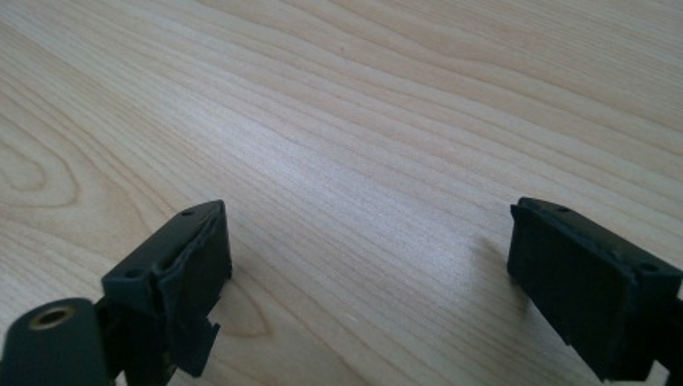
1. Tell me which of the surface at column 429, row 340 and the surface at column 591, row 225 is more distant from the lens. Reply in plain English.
the surface at column 429, row 340
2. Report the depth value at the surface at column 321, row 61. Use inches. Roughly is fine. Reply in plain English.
5 inches.
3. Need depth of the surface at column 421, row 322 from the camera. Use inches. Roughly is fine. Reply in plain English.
Approximately 4 inches.
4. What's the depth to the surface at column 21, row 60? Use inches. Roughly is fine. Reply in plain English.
It's roughly 5 inches from the lens.
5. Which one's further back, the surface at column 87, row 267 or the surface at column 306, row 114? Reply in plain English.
The surface at column 306, row 114, it's more distant.
